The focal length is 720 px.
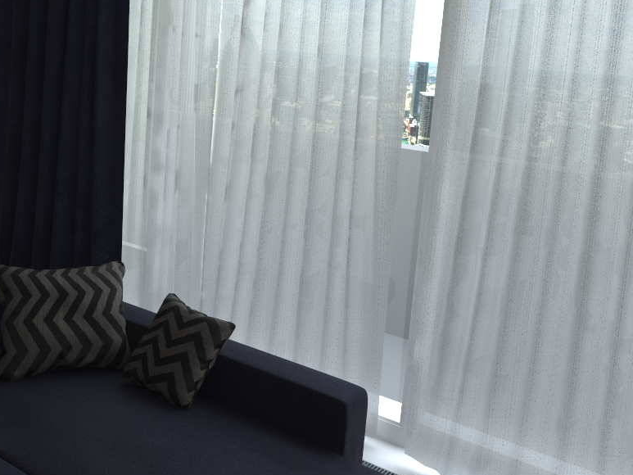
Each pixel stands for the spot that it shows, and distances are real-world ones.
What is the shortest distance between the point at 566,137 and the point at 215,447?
1754 millimetres

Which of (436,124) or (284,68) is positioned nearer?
(436,124)

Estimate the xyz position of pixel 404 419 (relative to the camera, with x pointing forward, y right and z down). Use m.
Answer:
(3.52, 0.41, 0.84)

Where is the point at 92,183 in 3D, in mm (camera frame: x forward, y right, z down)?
(4335, -1360, -323)

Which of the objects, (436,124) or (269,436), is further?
(436,124)

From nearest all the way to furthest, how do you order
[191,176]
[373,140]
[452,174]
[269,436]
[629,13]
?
[629,13] → [269,436] → [452,174] → [373,140] → [191,176]

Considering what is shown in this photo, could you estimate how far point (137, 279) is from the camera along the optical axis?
14.2 feet

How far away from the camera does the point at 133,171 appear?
4146 millimetres

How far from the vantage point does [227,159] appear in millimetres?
3815

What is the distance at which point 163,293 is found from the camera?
415cm

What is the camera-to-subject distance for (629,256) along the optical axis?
274 cm

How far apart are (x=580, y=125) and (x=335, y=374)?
1.66 m

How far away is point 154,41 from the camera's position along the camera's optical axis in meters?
3.88

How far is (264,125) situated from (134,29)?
1.06 metres

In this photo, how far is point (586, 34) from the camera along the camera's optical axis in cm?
270

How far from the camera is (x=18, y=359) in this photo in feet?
10.1

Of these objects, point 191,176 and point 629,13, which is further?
point 191,176

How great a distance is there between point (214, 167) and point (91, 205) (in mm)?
1013

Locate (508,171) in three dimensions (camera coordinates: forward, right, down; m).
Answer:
(2.96, 0.78, -0.27)

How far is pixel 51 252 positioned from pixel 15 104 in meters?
0.99

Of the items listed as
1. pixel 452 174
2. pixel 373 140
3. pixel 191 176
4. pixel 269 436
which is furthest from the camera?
pixel 191 176

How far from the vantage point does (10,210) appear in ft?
15.5

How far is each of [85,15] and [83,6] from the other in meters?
0.07
